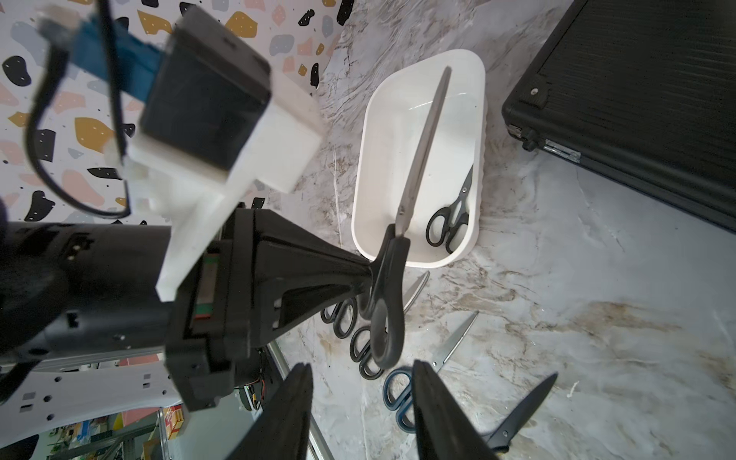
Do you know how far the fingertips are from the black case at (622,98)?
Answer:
approx 281 millimeters
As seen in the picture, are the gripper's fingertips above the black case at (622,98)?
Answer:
no
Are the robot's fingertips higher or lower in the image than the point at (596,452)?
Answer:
higher
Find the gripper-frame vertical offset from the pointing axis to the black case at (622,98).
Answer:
up 83 millimeters
